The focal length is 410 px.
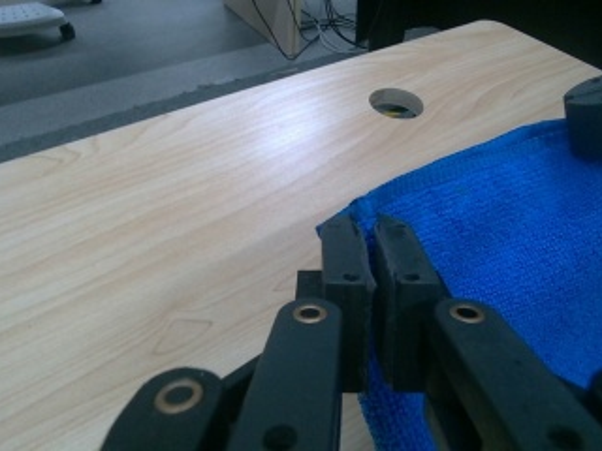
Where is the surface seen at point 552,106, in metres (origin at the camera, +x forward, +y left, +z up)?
(0.376, -0.239, 0.114)

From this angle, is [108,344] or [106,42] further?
[106,42]

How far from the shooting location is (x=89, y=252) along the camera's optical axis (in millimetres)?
242

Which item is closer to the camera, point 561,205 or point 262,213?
point 561,205

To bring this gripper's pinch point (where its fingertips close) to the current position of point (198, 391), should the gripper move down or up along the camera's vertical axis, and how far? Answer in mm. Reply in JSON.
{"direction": "down", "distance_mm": 16}

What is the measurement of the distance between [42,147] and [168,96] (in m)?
0.404

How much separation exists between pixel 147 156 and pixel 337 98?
6.63 inches

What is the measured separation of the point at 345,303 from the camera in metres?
0.080

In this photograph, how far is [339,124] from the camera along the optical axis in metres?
0.337

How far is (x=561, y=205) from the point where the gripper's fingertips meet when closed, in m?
0.083

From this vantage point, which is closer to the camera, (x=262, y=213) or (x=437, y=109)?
(x=262, y=213)

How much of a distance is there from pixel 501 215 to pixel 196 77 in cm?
148.6

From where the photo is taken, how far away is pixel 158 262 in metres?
0.240

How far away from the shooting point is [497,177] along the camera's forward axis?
0.133 meters

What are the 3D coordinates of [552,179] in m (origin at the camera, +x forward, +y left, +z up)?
(0.140, -0.089, 0.016)

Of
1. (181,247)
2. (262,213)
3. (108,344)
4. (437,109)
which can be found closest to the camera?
(108,344)

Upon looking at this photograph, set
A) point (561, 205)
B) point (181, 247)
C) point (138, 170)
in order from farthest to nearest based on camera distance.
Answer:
1. point (138, 170)
2. point (181, 247)
3. point (561, 205)

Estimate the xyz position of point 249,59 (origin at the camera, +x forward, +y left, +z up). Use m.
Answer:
(1.566, 0.196, 0.636)

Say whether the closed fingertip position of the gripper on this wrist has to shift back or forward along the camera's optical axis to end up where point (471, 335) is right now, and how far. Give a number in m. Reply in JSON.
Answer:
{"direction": "back", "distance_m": 0.051}

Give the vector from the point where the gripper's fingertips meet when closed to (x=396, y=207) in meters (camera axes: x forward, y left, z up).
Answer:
(0.002, -0.012, 0.013)

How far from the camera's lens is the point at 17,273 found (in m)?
0.231

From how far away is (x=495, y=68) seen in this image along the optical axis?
418 mm

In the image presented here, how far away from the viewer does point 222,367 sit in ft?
0.659

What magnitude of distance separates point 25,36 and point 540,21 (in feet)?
5.760

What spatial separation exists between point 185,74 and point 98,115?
34.5cm

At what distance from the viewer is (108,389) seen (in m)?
0.192

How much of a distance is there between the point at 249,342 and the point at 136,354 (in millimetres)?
55
